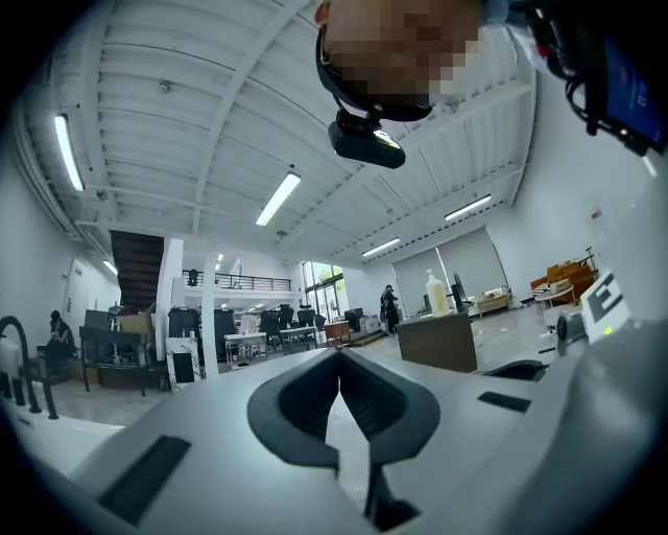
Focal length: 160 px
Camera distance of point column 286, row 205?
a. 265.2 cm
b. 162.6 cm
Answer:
a.
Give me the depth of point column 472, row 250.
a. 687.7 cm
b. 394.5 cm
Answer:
b.
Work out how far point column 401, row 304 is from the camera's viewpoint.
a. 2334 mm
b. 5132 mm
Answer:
b.
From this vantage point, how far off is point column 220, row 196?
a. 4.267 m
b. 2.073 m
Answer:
b.
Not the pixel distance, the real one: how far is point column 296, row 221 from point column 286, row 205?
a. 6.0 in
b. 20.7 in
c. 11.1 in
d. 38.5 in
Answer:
b.
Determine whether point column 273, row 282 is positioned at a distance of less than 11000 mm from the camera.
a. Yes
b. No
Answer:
a.
